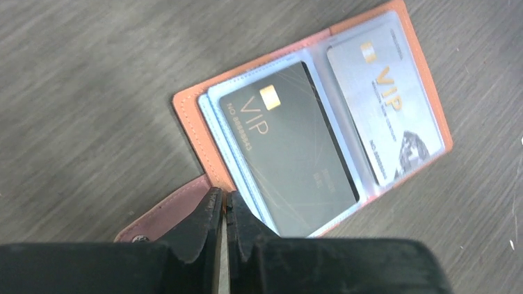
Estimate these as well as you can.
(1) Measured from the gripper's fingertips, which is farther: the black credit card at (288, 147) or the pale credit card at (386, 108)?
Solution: The pale credit card.
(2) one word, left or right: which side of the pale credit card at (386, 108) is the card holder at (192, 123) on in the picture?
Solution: Left.
